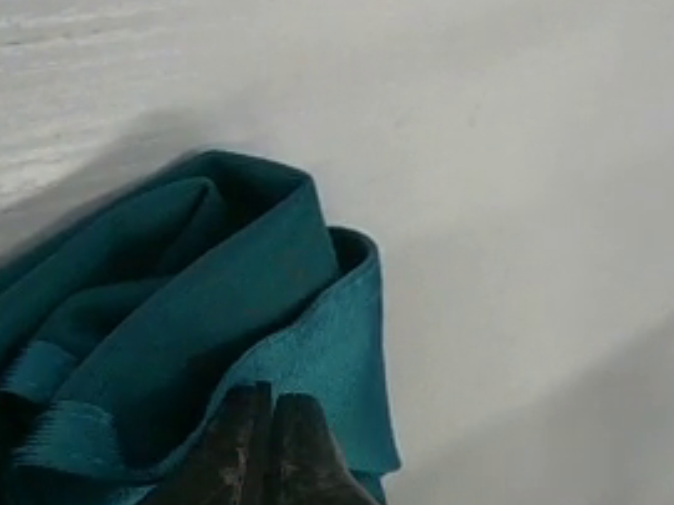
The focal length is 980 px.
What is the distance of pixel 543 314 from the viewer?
0.239 m

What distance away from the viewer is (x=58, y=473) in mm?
144

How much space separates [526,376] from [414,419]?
0.039m

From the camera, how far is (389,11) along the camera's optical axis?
7.03 inches

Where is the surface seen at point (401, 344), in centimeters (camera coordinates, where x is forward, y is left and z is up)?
(20.7, -1.4, -2.0)

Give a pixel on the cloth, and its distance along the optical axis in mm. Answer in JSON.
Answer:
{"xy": [145, 327], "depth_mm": 145}

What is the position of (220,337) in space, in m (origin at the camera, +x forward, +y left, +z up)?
(0.155, 0.019, -0.014)

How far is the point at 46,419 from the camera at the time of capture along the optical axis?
138mm

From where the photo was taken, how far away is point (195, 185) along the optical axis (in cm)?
15.6

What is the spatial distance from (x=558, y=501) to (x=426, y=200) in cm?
11.5

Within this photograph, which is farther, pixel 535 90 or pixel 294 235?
pixel 535 90

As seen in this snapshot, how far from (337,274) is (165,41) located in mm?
49

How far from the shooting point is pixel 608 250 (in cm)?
24.9

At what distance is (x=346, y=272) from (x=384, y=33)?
0.144 feet

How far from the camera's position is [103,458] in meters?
0.142

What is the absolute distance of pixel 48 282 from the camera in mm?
144

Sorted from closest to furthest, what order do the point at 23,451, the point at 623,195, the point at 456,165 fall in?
the point at 23,451 → the point at 456,165 → the point at 623,195

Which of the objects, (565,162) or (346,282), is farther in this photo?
(565,162)
